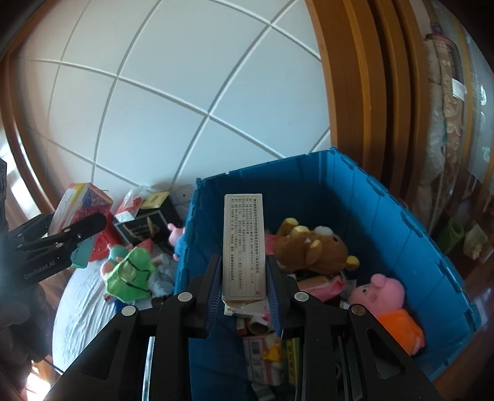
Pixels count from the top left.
Which is closer to where the photo was taken from, the brown bear plush at x=311, y=246 or the green plush at x=129, y=274?

the brown bear plush

Width of the slim grey printed box greater than 1 cm?

yep

Which is closer to where the photo was taken from, the blue crate or the slim grey printed box?

the slim grey printed box

The red-white bag or the pack: which one is nearer the camera?

the pack

